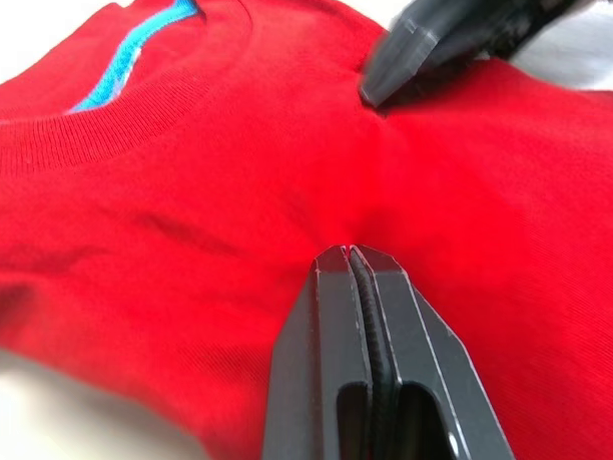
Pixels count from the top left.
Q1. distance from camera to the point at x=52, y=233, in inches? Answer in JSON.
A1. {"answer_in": 3.8}

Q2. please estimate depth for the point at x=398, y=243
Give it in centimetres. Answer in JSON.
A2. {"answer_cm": 10.0}

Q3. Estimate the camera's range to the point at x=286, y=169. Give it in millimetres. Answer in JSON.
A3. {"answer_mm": 110}

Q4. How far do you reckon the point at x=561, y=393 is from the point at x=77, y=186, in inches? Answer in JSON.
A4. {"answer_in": 4.7}

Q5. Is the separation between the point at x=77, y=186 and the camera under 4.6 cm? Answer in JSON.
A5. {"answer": false}

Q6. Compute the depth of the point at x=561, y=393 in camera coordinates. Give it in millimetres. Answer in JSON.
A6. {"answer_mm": 72}

